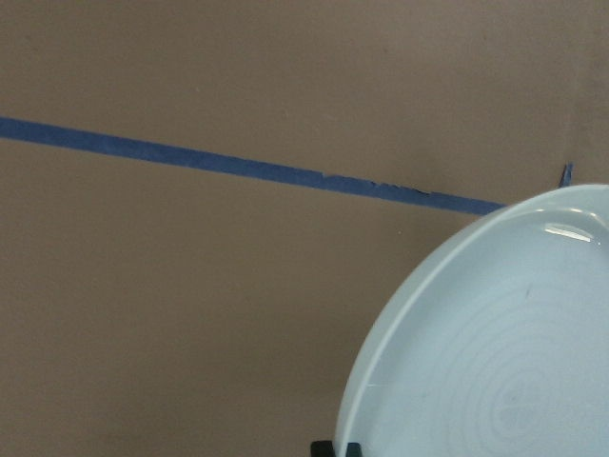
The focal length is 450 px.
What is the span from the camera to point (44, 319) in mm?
223

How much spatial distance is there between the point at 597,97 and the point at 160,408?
33.7cm

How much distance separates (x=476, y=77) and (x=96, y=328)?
0.858 ft

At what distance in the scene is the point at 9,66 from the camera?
0.694 ft

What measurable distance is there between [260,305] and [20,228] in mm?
126

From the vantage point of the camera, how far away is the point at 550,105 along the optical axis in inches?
11.46

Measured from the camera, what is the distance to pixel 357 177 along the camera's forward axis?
0.854 ft

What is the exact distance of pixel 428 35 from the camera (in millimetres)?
266

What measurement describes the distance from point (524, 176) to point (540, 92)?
0.055m

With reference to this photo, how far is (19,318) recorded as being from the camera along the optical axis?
0.722 feet

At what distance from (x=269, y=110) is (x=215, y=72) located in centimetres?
3.4

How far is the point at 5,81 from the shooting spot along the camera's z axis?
0.694 feet

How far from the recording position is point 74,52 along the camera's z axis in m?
0.218

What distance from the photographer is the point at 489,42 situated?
0.276 metres

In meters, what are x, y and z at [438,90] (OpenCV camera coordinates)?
(0.081, -0.088, 0.270)

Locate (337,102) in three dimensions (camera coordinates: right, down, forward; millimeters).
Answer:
(19, -76, 254)

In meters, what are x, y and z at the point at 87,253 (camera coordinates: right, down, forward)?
(-0.110, 0.009, 0.226)

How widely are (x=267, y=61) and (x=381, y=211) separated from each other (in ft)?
0.348
